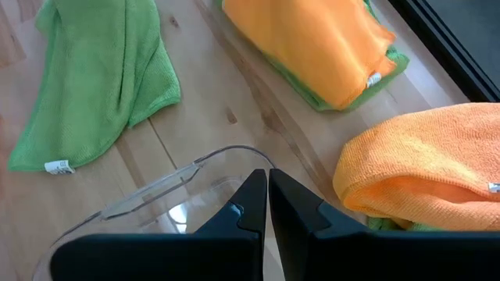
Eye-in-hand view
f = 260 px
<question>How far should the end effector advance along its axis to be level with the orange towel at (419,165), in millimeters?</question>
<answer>approx. 99 millimeters</answer>
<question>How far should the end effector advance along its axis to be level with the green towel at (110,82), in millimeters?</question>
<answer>approx. 182 millimeters</answer>
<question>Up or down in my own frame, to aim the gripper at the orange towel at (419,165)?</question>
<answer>down</answer>
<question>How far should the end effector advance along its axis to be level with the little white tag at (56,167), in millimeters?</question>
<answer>approx. 131 millimeters</answer>
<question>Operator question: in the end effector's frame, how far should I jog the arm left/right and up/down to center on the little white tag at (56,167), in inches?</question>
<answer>left 8.0 inches and down 2.3 inches</answer>
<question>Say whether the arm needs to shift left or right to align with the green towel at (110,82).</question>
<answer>left</answer>
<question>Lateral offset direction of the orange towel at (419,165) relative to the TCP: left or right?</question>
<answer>right</answer>
